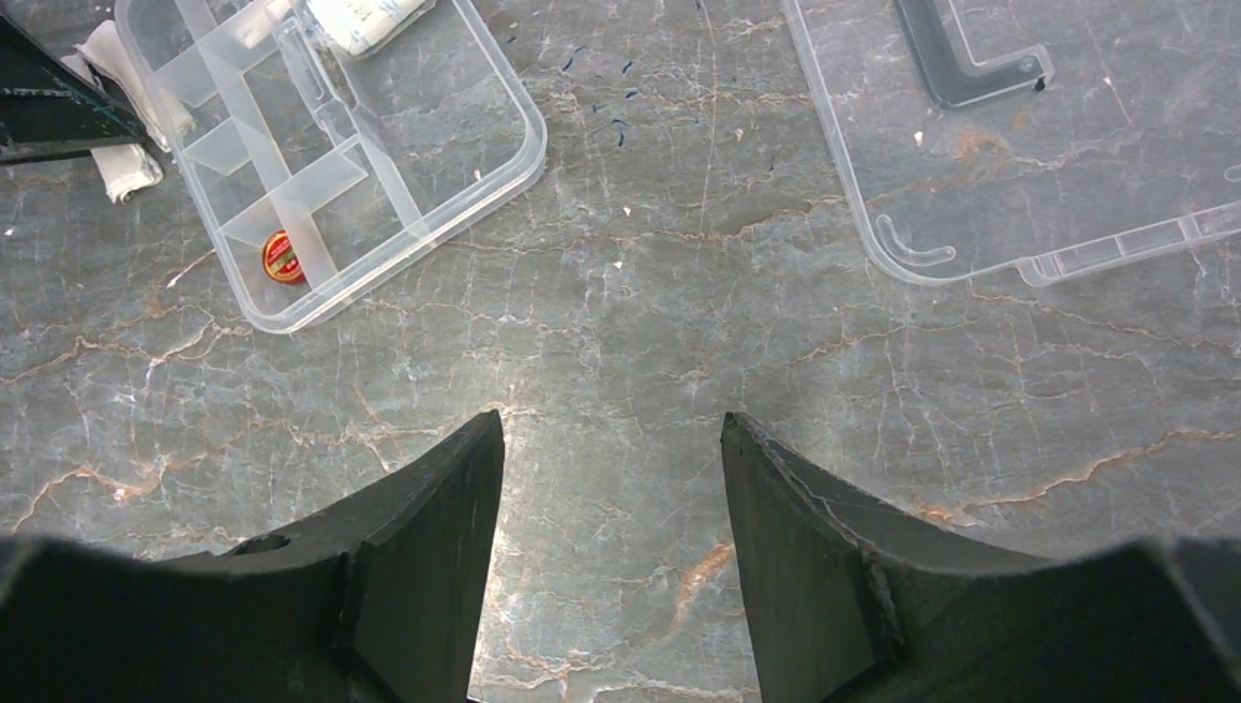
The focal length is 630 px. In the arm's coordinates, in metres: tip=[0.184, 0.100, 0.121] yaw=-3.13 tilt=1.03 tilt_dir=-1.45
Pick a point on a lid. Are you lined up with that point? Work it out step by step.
Lid: pixel (359, 153)
Spot straight below the gripper: (665, 430)
Gap right in the image: about -0.146 m
Gap up in the image: about 0.133 m
Image right, in the arm's axes = (cos(yaw), sin(yaw)) = (cos(-3.13), sin(-3.13)) = (-1.000, -0.012)
Image up, in the arm's axes = (-sin(yaw), cos(yaw)) = (0.012, -1.000)
Move = gap right * image right + gap up * image up = -0.146 * (-1.000, -0.012) + 0.133 * (0.012, -1.000) = (0.148, -0.131) m
Target = tip + move = (0.184, 0.100) + (0.148, -0.131) = (0.332, -0.031) m
Distance to move = sqrt(0.148^2 + (-0.131)^2) = 0.198 m
Lined up (within 0.02 m)? 0.198 >= 0.02, so no
